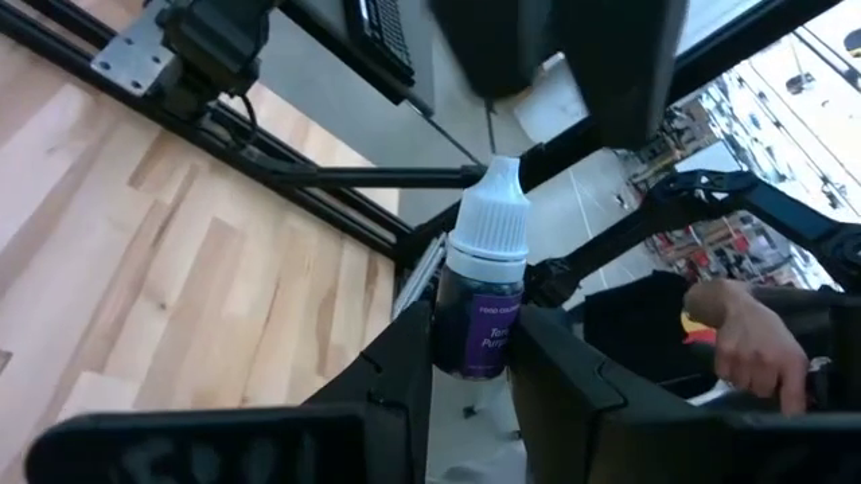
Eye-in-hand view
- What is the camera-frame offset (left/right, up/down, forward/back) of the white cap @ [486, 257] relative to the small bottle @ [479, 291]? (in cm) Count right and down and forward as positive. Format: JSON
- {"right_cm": 0.1, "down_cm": -0.7, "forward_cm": -0.1}
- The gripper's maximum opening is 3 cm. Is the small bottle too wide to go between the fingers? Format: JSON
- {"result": false}
